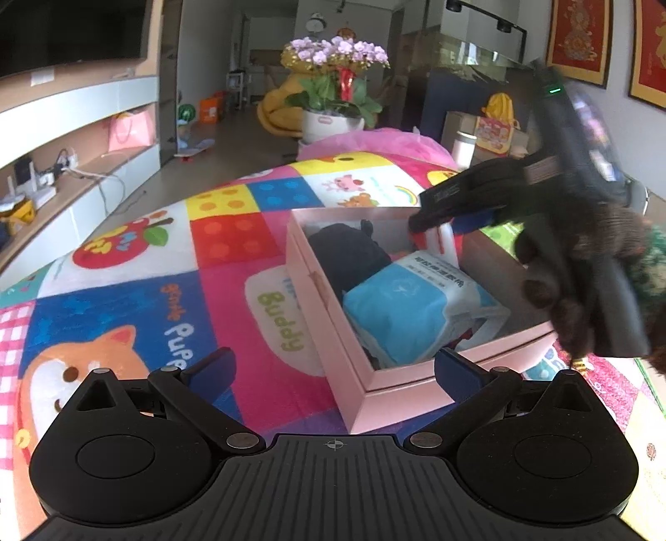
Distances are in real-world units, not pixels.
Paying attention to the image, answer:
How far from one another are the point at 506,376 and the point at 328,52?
120.3cm

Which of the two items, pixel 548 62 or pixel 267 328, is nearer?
pixel 267 328

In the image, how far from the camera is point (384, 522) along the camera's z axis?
0.125ft

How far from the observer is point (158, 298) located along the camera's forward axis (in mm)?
262

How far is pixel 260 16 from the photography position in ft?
13.12

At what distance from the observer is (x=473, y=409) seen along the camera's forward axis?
0.07 metres

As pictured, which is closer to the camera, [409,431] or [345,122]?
[409,431]

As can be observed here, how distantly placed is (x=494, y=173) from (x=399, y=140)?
68.3cm

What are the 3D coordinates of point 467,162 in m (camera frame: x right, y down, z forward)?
(0.413, -0.342, 0.854)

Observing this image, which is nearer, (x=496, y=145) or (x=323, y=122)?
(x=323, y=122)

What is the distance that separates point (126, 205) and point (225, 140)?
1579 millimetres

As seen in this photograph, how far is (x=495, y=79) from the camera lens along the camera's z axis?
192.3 centimetres

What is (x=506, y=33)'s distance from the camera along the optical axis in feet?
6.25

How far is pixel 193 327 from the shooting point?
0.24 metres

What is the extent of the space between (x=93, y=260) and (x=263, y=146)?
264.5 centimetres

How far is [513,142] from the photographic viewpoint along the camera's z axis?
1.66 m

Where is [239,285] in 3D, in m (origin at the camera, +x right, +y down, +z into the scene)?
(-0.092, 0.011, 0.295)

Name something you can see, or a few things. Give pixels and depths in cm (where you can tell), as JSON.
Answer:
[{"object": "red-and-white packet", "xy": [441, 246], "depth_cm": 27.9}, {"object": "pink box", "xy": [329, 304], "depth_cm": 19.8}, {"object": "blue tissue pack", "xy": [412, 308]}, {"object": "colourful play mat", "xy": [233, 237], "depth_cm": 35.6}, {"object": "flower pot", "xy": [333, 121], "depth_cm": 107.5}]
